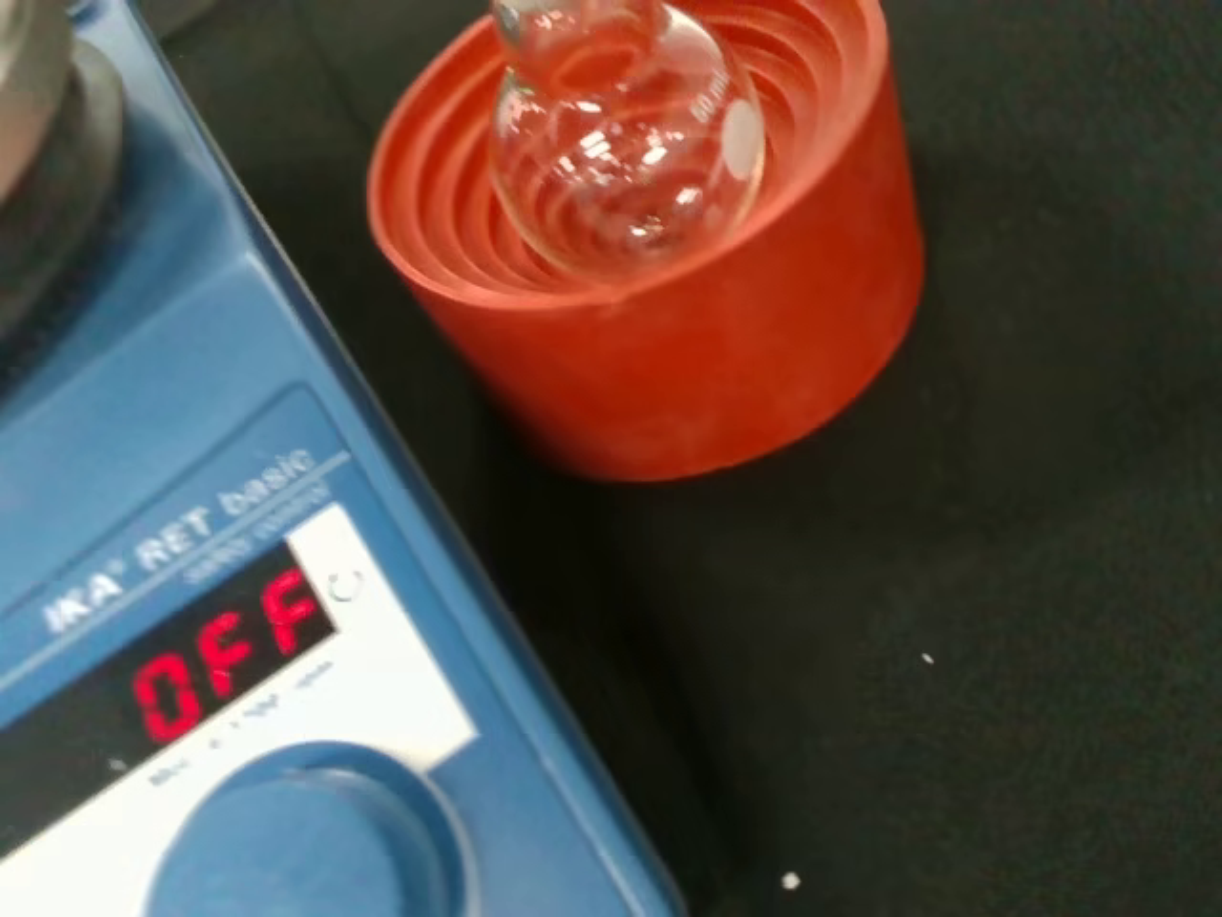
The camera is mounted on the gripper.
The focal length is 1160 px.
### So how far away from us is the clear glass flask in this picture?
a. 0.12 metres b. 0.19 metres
b

